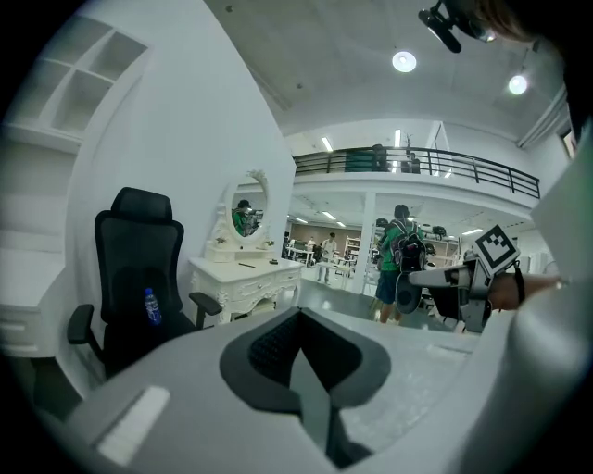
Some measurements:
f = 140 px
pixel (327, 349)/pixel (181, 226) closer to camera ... pixel (327, 349)
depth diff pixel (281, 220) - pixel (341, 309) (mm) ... -449
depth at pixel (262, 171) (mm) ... 1208
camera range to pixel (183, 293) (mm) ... 820
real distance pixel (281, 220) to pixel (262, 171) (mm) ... 663
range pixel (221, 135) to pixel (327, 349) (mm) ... 1350
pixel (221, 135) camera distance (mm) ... 879
